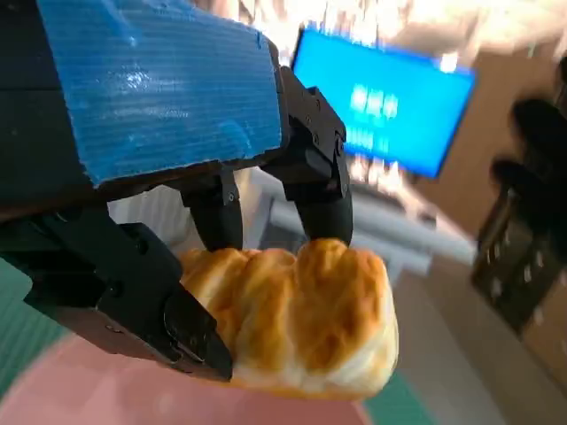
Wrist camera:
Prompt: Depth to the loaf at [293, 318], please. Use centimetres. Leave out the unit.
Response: 12.4

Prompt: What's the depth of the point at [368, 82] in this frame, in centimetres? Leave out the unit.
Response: 113.4

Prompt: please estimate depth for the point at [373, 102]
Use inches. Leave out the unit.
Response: 45.4

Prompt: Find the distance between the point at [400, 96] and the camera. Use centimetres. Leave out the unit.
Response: 114.7

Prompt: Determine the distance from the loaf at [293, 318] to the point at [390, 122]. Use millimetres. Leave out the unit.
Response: 1165

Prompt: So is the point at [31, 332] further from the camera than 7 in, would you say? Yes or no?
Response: yes

